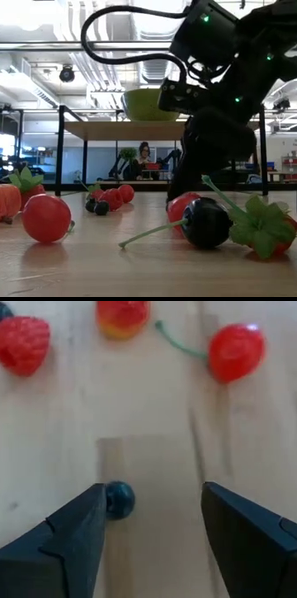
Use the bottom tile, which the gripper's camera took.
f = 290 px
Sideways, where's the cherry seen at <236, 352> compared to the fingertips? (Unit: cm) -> right by 3.4 cm
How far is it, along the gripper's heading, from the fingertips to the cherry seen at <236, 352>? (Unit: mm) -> ~36 mm
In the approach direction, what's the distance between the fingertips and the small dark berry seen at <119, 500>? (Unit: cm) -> ~0.6 cm
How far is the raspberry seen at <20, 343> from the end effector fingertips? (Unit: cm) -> ~8.2 cm
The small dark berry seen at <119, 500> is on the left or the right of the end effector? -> left
